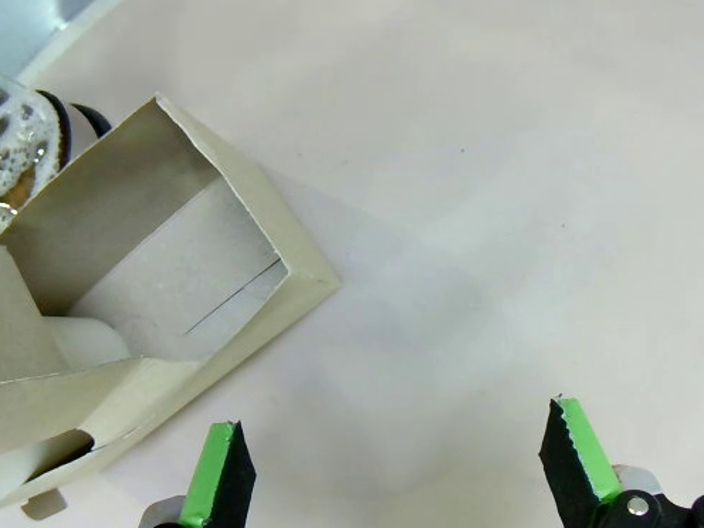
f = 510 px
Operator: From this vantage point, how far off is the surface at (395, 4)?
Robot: Approx. 10.2 inches.
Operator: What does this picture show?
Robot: An open cardboard box sits on a pale surface at the left, next to a partly visible clear container with something foamy and brown in it, with two green and black gripper fingers at the bottom edge.
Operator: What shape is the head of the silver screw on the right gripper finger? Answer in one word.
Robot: Round
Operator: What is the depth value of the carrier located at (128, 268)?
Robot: Approx. 10.5 inches.
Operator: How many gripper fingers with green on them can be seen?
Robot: Two gripper fingers
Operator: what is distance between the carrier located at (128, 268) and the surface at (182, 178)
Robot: Approx. 2.5 inches.
